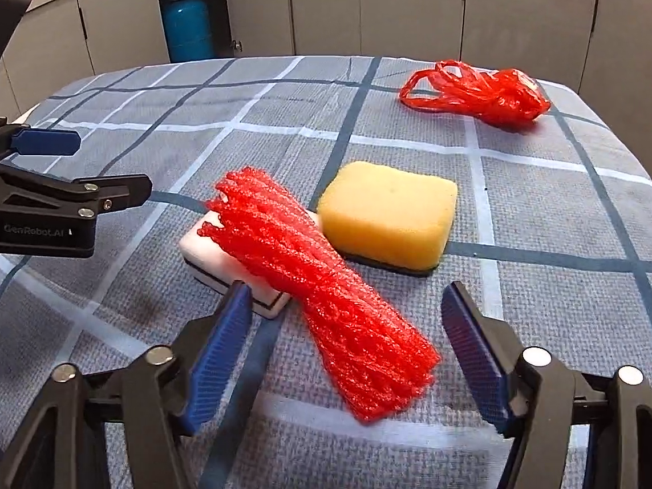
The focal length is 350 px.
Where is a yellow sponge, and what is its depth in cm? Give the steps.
Pixel: (389, 217)
Opposite edges: (317, 202), (451, 231)
Size in pixels = sqrt((451 - 317)^2 + (231 - 202)^2) = 137 px
True size ≈ 6.8 cm
Depth = focal length * true size / size in pixels = 350 * 6.8 / 137 = 17.4 cm
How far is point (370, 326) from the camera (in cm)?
11.4
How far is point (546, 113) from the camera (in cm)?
32.1
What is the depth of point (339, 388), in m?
0.115
